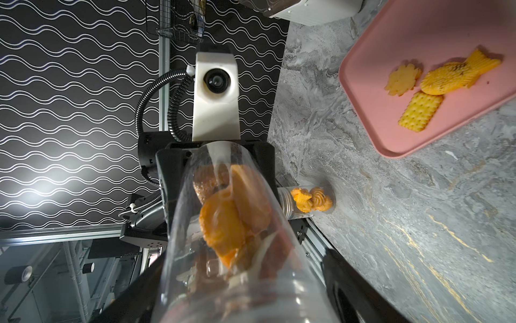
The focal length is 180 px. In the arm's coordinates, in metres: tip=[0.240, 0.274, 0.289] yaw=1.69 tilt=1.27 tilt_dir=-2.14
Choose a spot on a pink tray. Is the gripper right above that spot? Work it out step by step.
Pink tray: pixel (429, 31)
Going straight down, the gripper lands at: (490, 230)
Offset right in the picture ≈ -0.012 m
Offset up in the picture ≈ 0.240 m
Picture right, in the arm's axes = (cos(yaw), sin(yaw)) = (cos(1.69), sin(1.69)) = (-0.119, 0.993)
Picture up, in the arm's axes = (-sin(yaw), cos(yaw)) = (-0.993, -0.119)
Move = offset right * picture right + offset up * picture up = -0.012 * (-0.119, 0.993) + 0.240 * (-0.993, -0.119) = (-0.237, -0.040) m
Target = tip + move = (0.240, 0.274) + (-0.237, -0.040) = (0.003, 0.234) m
Distance to move = sqrt((-0.237)^2 + (-0.040)^2) = 0.240 m
Lined up (within 0.02 m)? 0.240 >= 0.02, so no
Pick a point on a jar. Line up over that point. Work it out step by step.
Jar: pixel (293, 213)
Going straight down, the gripper lands at: (490, 230)
Offset right in the picture ≈ -0.228 m
Offset up in the picture ≈ 0.000 m
Picture right, in the arm's axes = (cos(yaw), sin(yaw)) = (cos(1.69), sin(1.69)) = (-0.119, 0.993)
Picture up, in the arm's axes = (-sin(yaw), cos(yaw)) = (-0.993, -0.119)
Move = offset right * picture right + offset up * picture up = -0.228 * (-0.119, 0.993) + 0.000 * (-0.993, -0.119) = (0.027, -0.226) m
Target = tip + move = (0.240, 0.274) + (0.027, -0.226) = (0.267, 0.048) m
Distance to move = sqrt(0.027^2 + (-0.226)^2) = 0.228 m
Lined up to begin with (within 0.02 m)? 0.228 >= 0.02, so no
